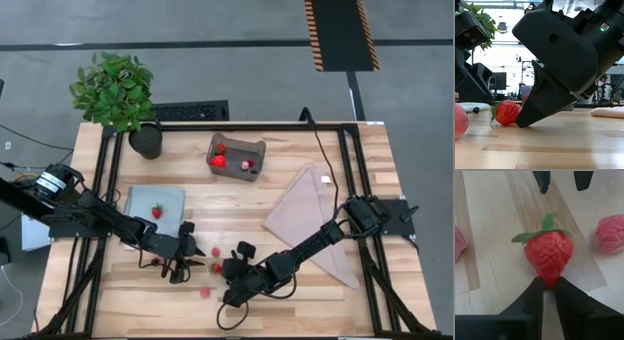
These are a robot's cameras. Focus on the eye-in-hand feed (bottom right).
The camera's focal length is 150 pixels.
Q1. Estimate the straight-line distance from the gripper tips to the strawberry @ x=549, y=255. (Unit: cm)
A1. 2.2 centimeters

